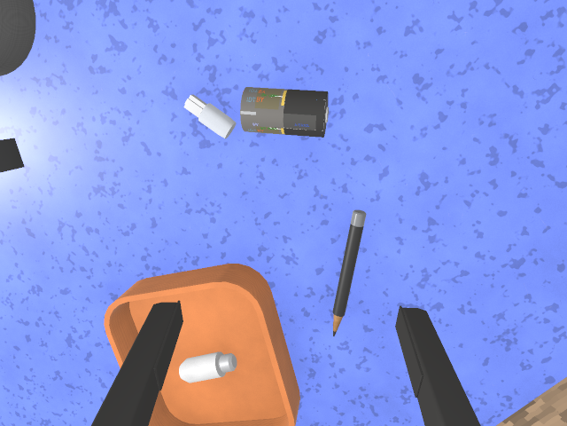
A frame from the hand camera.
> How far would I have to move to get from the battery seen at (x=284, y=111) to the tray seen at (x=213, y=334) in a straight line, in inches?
8.8 in.
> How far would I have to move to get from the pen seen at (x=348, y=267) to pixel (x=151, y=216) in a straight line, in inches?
7.1 in.
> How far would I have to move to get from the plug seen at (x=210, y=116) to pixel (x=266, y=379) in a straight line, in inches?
9.9 in.
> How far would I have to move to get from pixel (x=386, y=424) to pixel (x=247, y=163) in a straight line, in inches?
11.0 in.
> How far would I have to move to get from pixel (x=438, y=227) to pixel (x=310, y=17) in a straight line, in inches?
7.4 in.
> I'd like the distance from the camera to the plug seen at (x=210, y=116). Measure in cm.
31.7 cm.
